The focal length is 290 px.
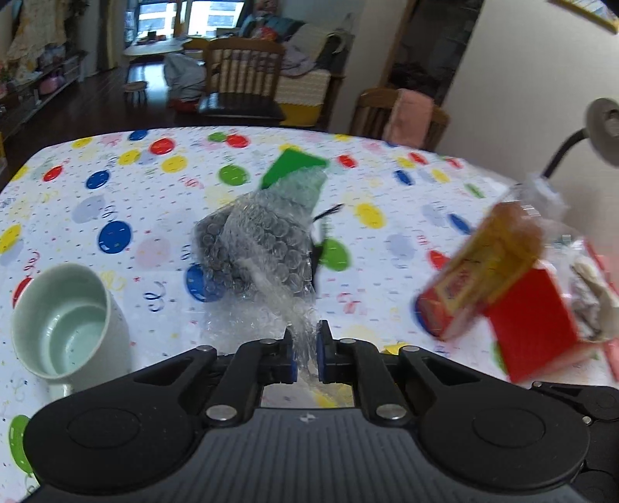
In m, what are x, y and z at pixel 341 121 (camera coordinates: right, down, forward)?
(0.267, -1.040, 2.040)

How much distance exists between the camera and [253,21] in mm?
2901

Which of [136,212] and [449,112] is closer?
[136,212]

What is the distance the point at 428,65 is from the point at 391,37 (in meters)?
1.830

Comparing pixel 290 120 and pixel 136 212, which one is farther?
pixel 290 120

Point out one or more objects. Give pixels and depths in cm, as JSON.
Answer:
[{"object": "mug", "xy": [67, 321], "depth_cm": 17.3}, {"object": "tabletop", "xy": [127, 185], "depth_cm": 32.6}]

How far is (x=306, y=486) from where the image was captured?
0.128 ft

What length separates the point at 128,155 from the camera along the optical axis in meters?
0.370

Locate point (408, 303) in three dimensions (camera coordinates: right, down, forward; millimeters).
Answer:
(110, 50, 300)

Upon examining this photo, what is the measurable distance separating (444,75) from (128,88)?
3.411 meters

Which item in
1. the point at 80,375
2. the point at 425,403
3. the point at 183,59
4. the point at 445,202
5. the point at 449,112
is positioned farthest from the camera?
the point at 183,59

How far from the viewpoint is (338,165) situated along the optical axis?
461 millimetres

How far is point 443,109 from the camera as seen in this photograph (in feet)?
3.345

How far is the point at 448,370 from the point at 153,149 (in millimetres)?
472

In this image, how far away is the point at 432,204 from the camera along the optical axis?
0.454 metres

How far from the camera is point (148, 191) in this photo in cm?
32.7

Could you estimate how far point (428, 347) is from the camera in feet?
0.875

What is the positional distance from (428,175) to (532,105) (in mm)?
608
